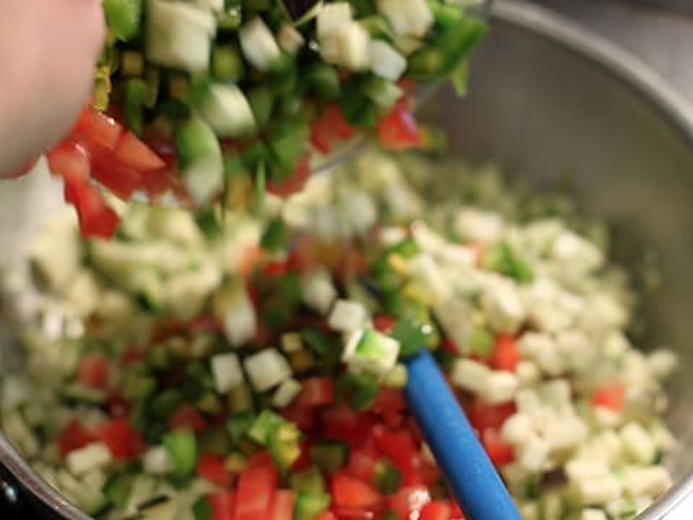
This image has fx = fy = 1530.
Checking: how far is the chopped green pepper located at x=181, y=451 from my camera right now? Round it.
43 cm
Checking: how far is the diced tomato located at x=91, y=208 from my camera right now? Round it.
39 cm
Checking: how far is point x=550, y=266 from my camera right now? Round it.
52 cm
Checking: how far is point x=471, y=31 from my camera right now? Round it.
42 cm
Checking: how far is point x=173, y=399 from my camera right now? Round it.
45 cm
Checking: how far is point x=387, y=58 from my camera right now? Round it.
41 cm
